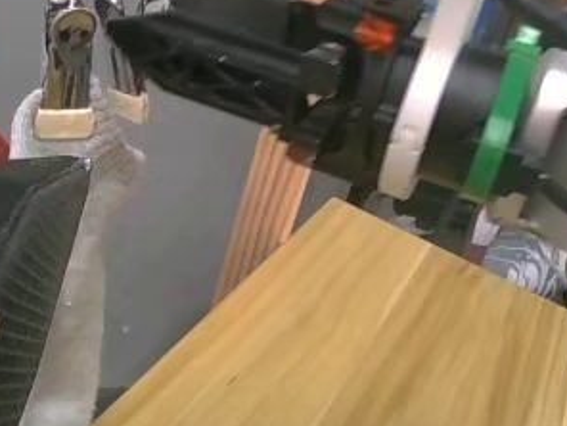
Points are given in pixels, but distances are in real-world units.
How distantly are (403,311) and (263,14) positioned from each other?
1.154 ft

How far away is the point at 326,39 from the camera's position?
0.243 m

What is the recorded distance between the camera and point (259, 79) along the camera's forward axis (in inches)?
9.08

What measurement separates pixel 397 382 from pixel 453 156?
0.283m

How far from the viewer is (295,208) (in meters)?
0.596

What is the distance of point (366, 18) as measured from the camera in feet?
0.775

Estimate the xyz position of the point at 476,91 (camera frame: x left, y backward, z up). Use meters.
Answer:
(-0.059, -0.229, 0.038)

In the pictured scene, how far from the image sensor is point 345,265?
0.609 m

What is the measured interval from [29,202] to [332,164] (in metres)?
0.178

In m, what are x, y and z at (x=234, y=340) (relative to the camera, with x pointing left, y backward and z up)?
(0.033, -0.515, -0.086)

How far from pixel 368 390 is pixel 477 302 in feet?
0.448

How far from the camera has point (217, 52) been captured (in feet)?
0.757

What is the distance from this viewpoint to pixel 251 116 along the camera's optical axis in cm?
24.2

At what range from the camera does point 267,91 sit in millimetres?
233

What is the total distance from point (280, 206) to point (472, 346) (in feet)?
0.582

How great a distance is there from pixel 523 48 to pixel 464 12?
0.082 ft

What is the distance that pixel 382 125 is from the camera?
23.2 cm

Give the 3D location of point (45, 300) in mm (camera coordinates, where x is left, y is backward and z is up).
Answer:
(27, -84, -10)
